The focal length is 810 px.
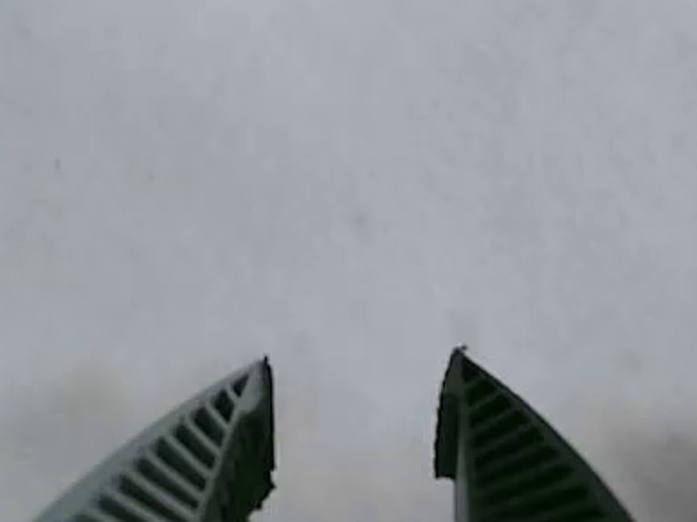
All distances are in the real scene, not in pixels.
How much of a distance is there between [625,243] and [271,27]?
82 millimetres

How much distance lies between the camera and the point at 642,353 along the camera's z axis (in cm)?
16.4

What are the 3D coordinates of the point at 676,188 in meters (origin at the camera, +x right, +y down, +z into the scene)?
(0.066, -0.015, 0.166)

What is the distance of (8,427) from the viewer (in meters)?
0.149

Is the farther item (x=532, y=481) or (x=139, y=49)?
(x=139, y=49)

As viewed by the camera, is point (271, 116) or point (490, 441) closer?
point (490, 441)

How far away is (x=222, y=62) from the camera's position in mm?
155

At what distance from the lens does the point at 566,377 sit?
16.2cm

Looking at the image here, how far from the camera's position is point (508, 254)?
6.34 inches

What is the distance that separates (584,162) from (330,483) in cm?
8.0

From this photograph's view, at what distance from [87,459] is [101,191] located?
50 mm

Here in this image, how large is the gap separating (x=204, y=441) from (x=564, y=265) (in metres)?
0.087

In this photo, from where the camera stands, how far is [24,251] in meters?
0.149

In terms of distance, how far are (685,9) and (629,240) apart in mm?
48

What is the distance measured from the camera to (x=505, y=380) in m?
0.161

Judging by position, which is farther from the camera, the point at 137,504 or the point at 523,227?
the point at 523,227

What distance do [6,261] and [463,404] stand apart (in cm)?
8.8

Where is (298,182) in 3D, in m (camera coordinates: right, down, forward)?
(-0.010, -0.015, 0.156)

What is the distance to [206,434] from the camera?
0.356 ft

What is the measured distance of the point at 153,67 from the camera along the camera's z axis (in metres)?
0.153

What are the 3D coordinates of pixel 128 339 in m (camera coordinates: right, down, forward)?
(-0.041, 0.015, 0.152)
